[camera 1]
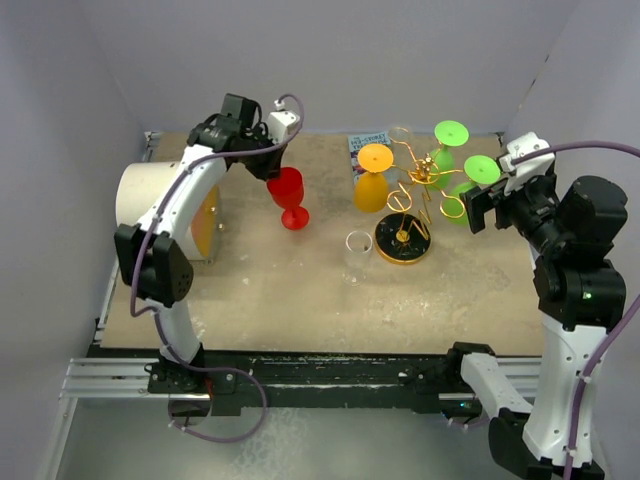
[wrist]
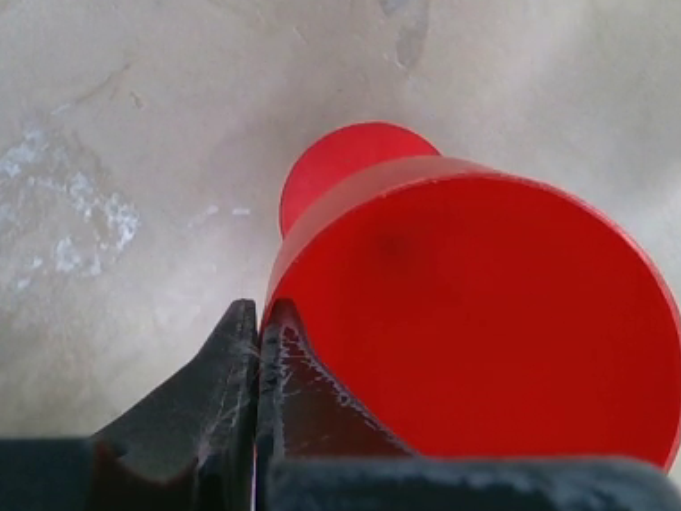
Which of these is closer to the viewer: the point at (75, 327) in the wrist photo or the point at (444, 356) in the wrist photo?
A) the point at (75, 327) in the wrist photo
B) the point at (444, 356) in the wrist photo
B) the point at (444, 356) in the wrist photo
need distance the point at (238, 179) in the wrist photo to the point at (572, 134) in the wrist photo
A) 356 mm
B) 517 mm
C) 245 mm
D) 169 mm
D) 169 mm
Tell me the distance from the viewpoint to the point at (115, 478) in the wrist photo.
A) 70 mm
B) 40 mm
B) 40 mm
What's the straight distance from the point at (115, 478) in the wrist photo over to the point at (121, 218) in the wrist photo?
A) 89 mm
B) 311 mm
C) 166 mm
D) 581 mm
B) 311 mm
